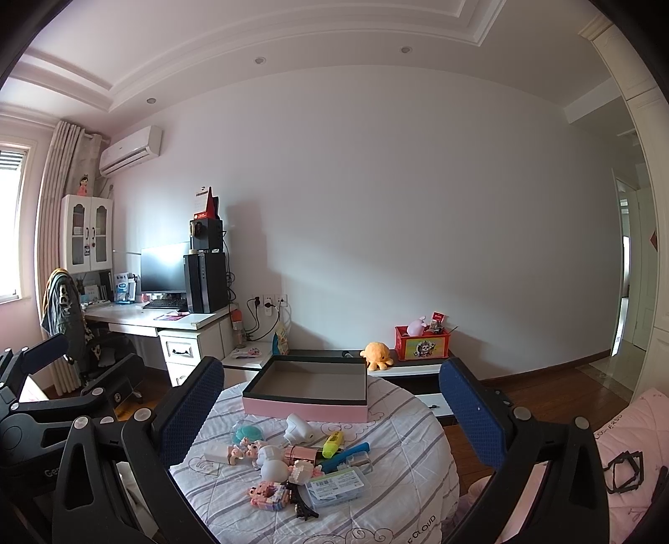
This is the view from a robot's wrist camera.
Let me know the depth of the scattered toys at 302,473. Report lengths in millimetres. 315 mm
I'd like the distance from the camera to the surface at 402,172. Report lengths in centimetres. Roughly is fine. 157 cm
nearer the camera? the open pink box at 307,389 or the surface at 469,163 The open pink box at 307,389
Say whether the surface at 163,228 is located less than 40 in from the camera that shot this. No
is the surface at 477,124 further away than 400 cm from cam No
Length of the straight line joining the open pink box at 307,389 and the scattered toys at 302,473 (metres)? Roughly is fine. 0.32 m
